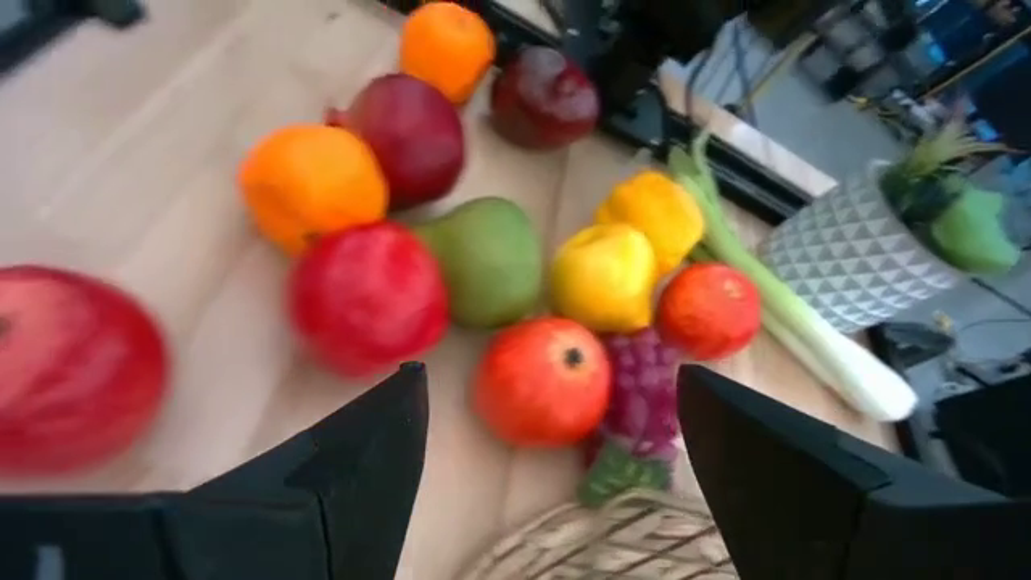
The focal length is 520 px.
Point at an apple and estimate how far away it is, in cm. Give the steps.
Pixel: (73, 371)
Opposite edges: (84, 276), (84, 468)
Size in the image = 468 − 276 = 192 px
True size ≈ 7.0 cm
Distance from the camera = focal length × true size / size in the image = 520 × 7.0 / 192 = 19.0 cm
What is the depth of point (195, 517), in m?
0.038
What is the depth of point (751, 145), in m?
0.653
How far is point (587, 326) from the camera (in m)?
0.347
